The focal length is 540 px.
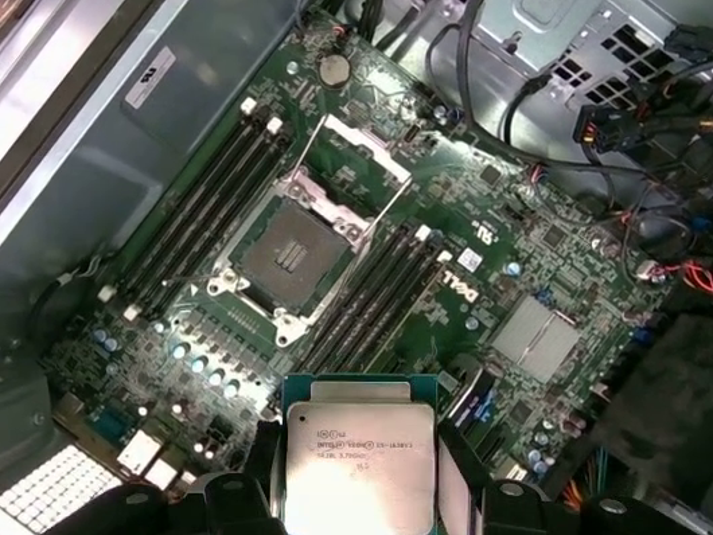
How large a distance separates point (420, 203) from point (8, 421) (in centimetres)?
26.1

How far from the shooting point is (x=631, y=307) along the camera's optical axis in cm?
36.2

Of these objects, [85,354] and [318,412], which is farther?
[85,354]

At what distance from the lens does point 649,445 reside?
0.29 meters

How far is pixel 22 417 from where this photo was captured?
0.26m

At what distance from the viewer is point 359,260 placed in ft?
1.14

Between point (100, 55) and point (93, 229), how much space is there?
0.414ft

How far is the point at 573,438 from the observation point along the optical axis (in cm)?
35.2

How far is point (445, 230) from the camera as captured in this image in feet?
1.16

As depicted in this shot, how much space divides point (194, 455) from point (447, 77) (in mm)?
302

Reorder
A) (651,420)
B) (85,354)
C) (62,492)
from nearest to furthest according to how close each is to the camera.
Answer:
(62,492) → (651,420) → (85,354)

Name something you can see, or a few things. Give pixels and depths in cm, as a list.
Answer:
- socket (292, 254): 34.2 cm
- cover (365, 148): 34.8 cm

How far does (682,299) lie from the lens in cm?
34.5

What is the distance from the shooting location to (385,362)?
349 millimetres

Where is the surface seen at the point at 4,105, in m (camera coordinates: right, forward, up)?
(-0.243, 0.350, 0.112)

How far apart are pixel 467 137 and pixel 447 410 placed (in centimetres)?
17.7

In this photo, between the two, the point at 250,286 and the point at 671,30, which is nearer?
the point at 671,30

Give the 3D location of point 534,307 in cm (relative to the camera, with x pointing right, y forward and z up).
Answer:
(11.4, 34.8, -2.5)
